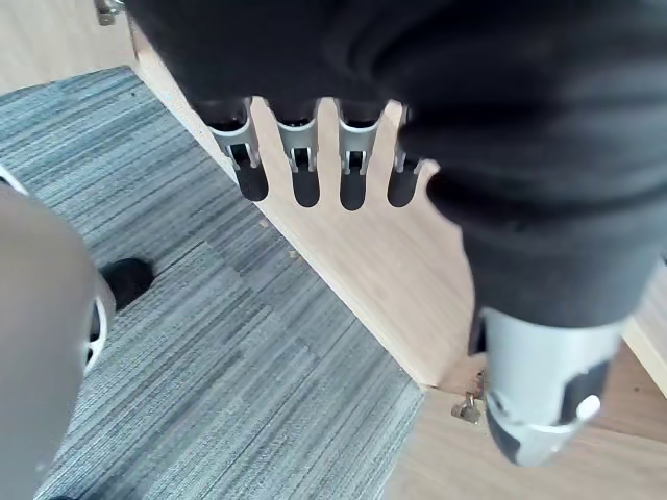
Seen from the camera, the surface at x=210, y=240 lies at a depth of 58 centimeters.
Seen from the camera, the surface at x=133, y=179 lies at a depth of 55 centimeters.
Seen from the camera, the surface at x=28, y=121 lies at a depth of 51 centimeters.
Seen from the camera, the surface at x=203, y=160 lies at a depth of 61 centimeters.
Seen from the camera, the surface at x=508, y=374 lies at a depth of 7 centimeters.
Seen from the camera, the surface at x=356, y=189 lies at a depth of 18 centimeters.
